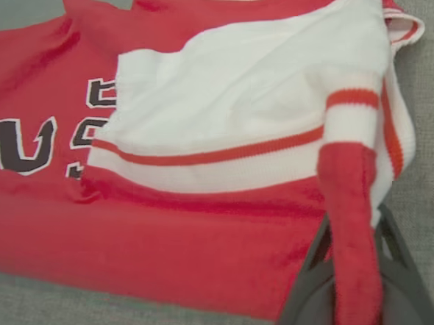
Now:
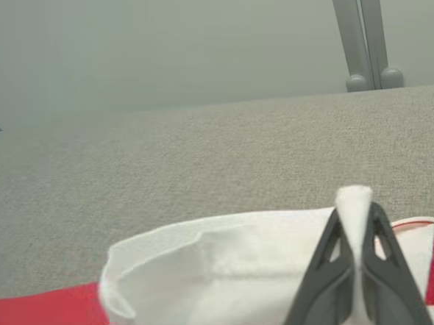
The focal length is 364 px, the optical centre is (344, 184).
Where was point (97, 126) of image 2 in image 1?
out of view
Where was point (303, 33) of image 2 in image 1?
out of view
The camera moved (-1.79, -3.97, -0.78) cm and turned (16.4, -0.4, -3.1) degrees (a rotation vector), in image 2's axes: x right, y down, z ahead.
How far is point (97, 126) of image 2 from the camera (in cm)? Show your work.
Match in image 1: out of view, so can't triangulate
Depth ≈ 39.7 cm
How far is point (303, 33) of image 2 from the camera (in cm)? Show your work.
Match in image 1: out of view, so can't triangulate
Depth ≈ 59.1 cm
